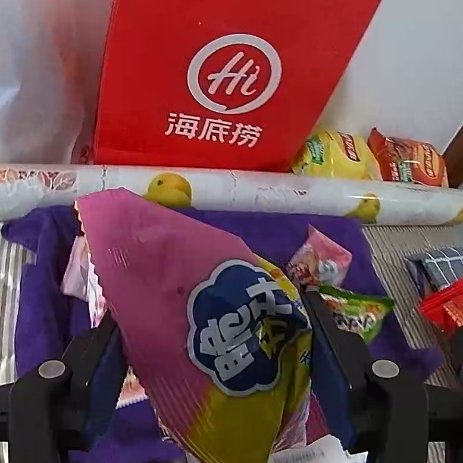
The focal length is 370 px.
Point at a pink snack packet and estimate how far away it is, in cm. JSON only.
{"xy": [321, 263], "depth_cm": 32.3}
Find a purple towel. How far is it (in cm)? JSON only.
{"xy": [50, 319], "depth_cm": 23.4}
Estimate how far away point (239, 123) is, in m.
0.350
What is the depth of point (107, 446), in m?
0.185
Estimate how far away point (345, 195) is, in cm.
40.0
